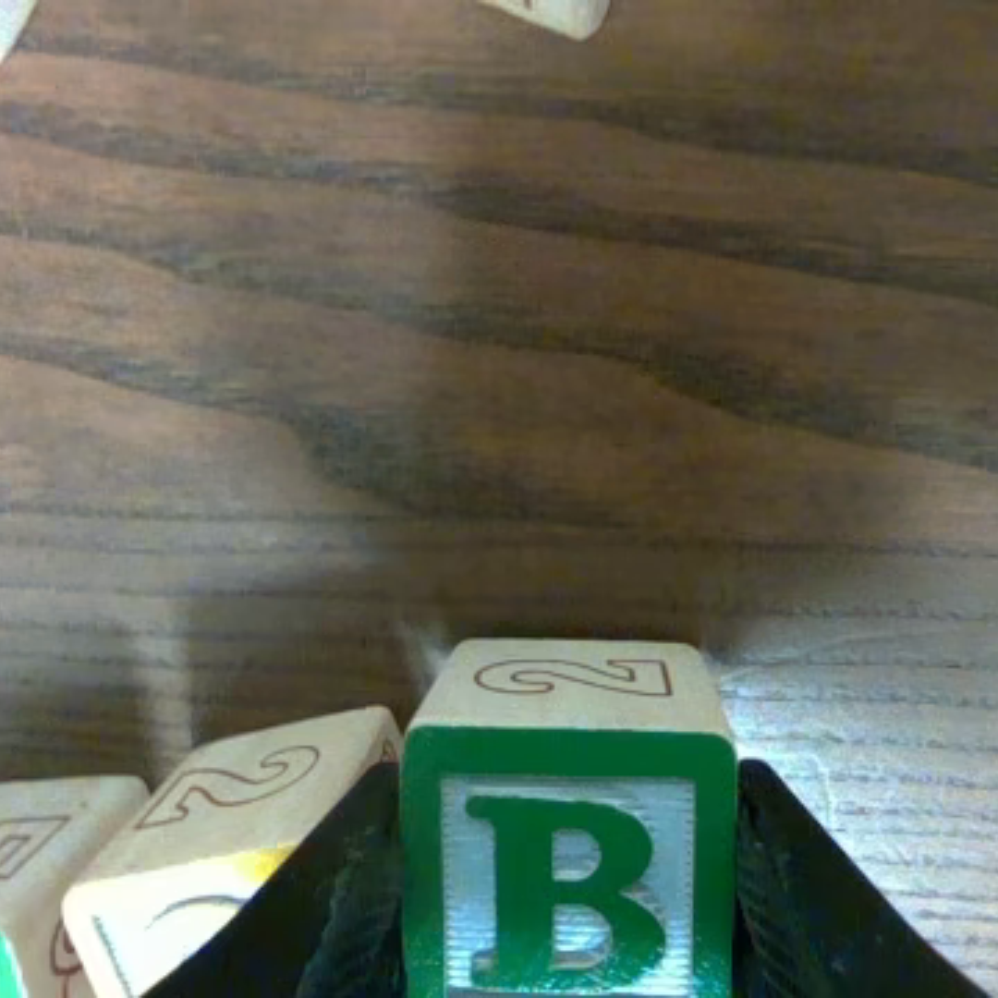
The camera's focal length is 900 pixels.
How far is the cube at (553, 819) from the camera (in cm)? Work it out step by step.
Physical size ≈ 2.9 cm
Opposite edges: (403, 819), (736, 819)
Size in the image = 736 - 403 = 333 px
Depth = focal length · physical size / size in the image = 900 · 2.9 / 333 = 7.8 cm
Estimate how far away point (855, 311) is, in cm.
10.1
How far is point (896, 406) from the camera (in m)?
0.10
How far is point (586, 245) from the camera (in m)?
0.10
